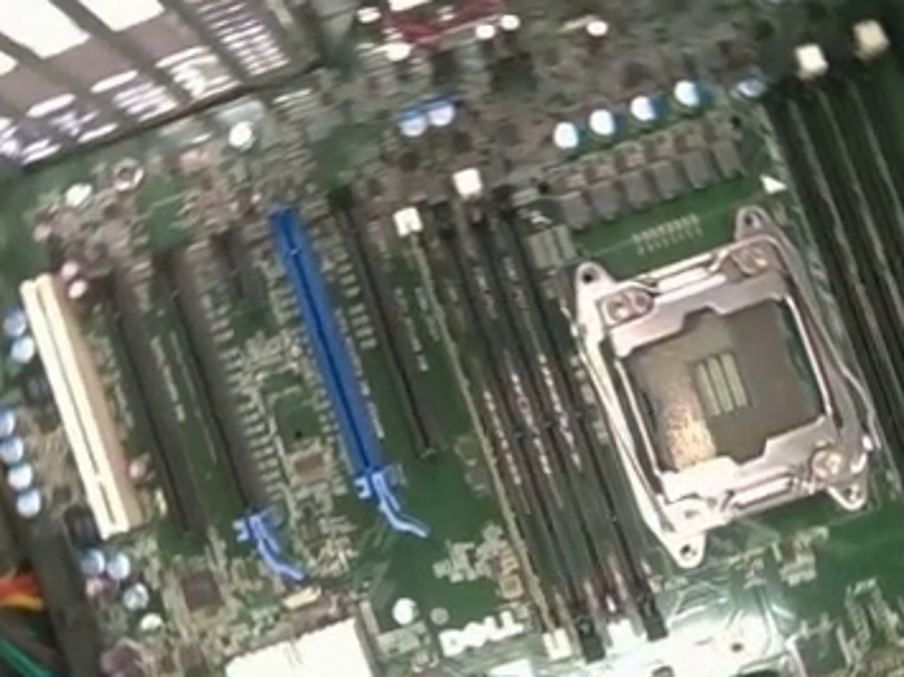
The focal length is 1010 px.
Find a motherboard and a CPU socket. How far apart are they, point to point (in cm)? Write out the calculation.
Motherboard: at (548, 337), depth ≈ 32.4 cm
CPU socket: at (729, 393), depth ≈ 32.6 cm
Offset in the image plane ≈ 6.2 cm
Depth offset = 32.6 - 32.4 = 0.2 cm
Distance = √(offset in the image plane² + depth offset²) = √(6.2² + 0.2²) = 6.2 cm
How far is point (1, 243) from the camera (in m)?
0.338
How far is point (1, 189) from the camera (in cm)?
33.9
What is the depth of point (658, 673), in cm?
32.3
